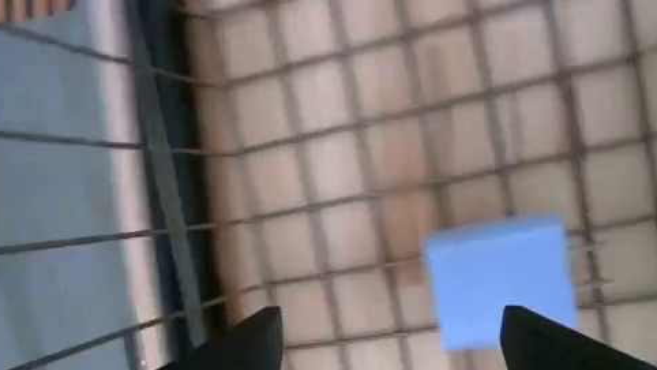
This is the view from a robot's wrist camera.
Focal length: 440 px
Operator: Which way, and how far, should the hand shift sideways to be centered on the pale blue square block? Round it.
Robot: 4 cm to the right.
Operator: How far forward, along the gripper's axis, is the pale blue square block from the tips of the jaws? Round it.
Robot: 4 cm.
